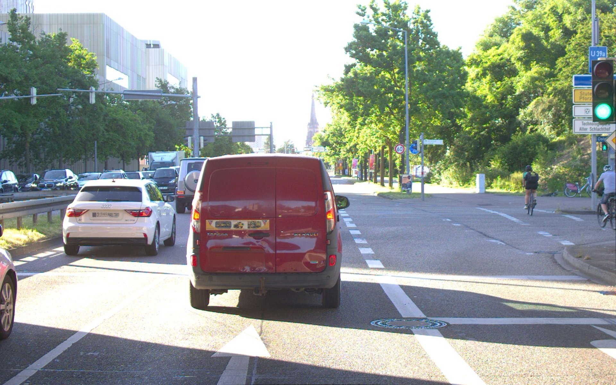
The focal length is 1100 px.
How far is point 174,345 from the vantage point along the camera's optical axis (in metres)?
9.95

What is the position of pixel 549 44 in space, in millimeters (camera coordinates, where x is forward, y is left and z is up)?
(78237, -17349, 10207)

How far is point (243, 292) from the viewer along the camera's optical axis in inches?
474

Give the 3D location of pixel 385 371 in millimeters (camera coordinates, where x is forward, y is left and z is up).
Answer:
(8719, -632, -1438)

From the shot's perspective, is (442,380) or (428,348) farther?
(428,348)

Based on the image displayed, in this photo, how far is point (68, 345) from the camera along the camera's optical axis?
9.87 metres

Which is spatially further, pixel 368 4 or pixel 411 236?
pixel 368 4

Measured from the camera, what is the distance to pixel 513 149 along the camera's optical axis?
7290 centimetres

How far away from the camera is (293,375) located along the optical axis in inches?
337

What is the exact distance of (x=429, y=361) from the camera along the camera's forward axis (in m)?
9.21

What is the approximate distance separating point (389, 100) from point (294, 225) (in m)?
55.5

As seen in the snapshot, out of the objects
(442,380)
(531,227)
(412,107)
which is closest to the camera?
(442,380)

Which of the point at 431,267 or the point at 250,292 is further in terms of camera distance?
the point at 431,267

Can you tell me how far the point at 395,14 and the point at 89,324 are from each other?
59.0 m

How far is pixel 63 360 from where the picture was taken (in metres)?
9.13

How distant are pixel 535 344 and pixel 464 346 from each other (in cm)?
71

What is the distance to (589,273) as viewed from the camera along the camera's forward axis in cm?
1747

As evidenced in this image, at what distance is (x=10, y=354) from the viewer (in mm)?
9408

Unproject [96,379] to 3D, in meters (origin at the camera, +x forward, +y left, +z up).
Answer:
(8.33, 1.59, -1.44)

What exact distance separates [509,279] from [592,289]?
5.01 feet

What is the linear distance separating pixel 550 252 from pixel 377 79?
45901mm

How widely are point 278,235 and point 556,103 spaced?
64.3m

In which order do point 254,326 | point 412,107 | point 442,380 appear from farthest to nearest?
point 412,107, point 254,326, point 442,380
